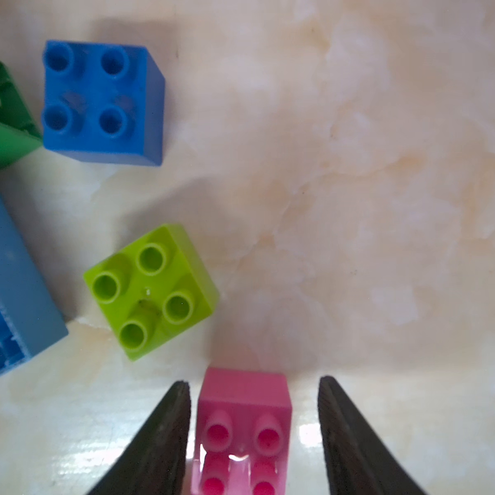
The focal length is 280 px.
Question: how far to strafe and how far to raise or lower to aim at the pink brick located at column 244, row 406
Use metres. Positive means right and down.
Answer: [-0.004, 0.001]

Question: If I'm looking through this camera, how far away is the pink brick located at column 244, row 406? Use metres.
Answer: 0.093

